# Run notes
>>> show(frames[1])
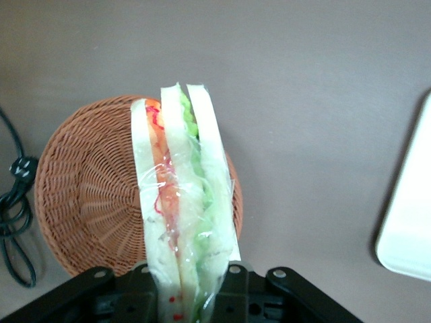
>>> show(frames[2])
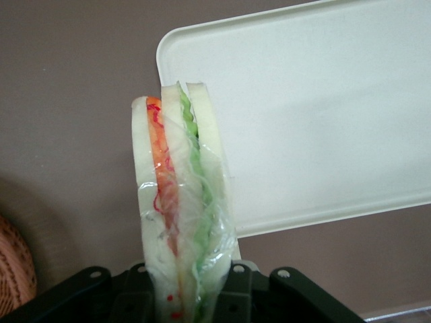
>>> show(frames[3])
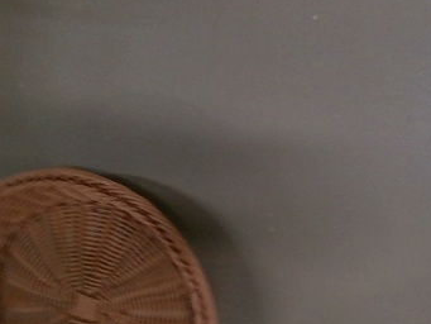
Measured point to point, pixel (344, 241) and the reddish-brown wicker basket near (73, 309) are 28.6 cm apart.
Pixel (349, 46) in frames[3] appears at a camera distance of 42.6 cm.
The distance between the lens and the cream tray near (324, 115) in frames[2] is 32.8 cm.
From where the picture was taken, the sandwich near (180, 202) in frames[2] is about 11.2 cm away.
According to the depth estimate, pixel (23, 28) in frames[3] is 51.5 cm from the camera.
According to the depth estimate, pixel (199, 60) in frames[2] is 32.1 cm from the camera.
